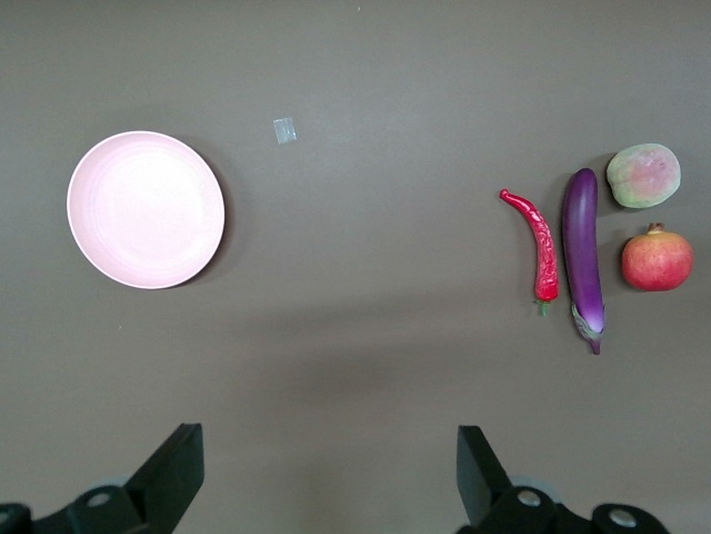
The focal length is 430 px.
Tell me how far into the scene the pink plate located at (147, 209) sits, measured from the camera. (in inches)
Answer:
Approximately 22.0 in
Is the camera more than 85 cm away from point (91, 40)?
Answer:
Nope
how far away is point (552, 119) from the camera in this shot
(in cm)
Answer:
Approximately 55.4 cm
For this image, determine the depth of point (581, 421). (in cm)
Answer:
Approximately 61.4 cm
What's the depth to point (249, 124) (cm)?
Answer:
Approximately 55.2 cm
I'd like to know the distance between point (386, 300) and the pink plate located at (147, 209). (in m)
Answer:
Approximately 0.337 m
